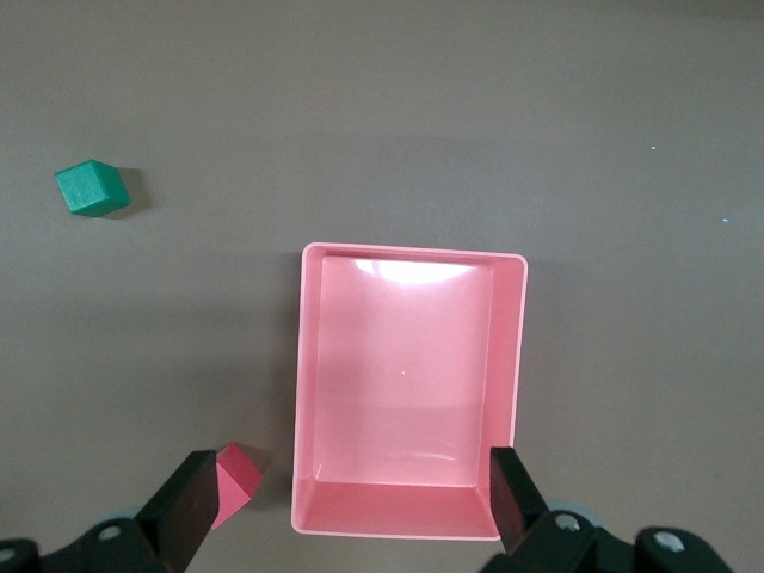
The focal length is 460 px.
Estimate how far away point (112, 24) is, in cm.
55.6
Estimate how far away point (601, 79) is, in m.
0.57
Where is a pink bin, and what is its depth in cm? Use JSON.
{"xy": [410, 361], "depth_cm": 59.2}
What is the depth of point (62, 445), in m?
0.59
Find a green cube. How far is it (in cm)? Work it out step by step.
Location: (91, 185)
Endpoints: (66, 200), (119, 177)
Apparent size = √((119 - 66)² + (200 - 177)²) = 58 px
Real size ≈ 6.4 cm
Depth = focal length · real size / apparent size = 460 · 6.4 / 58 = 50.8 cm
